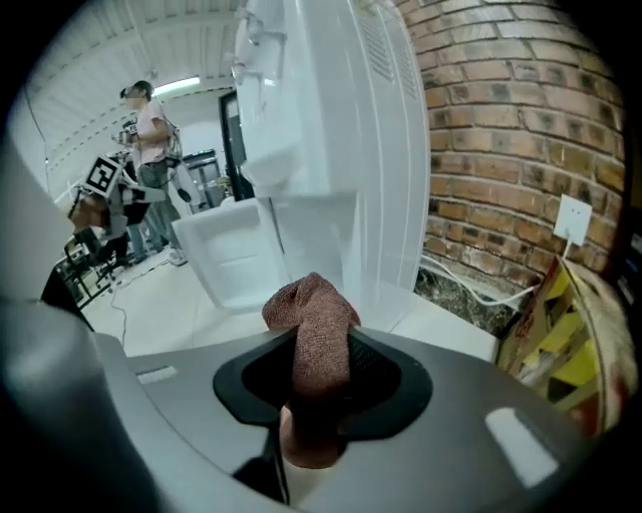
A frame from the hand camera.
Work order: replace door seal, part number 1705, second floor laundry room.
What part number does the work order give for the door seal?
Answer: The part number for the door seal is 1705.
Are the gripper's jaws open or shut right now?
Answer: Closed on something it's holding.
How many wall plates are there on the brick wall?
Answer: Just one.
Depth reading at the cloth at <315, 330> in m? Number only.
Answer: 0.086
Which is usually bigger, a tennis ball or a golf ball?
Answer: A tennis ball is bigger than a golf ball.
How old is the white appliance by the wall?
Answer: The photo can't tell me that.
How much larger is the depth of the point at <370, 186> than that of the point at <314, 129> in m? Number only.
Answer: 0.049
